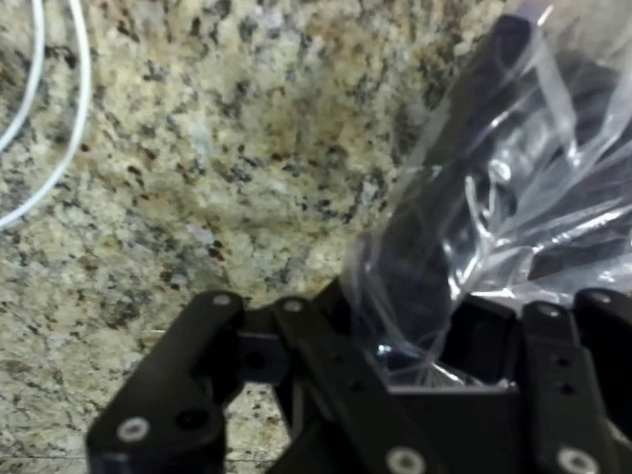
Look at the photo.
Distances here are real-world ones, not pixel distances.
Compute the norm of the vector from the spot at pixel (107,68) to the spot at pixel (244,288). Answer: 10.9 centimeters
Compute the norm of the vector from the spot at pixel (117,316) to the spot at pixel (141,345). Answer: 2.1 centimeters
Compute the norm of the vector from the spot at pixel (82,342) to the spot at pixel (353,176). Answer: 15.9 centimeters
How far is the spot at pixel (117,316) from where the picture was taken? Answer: 23.1 centimeters
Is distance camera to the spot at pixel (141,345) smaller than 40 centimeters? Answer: yes
